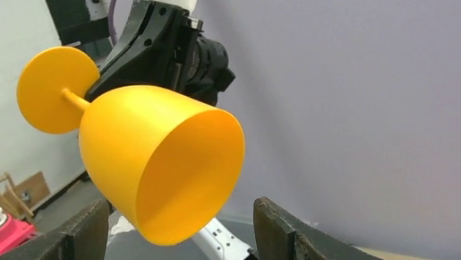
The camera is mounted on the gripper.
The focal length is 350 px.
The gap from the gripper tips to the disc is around 19.1 cm.
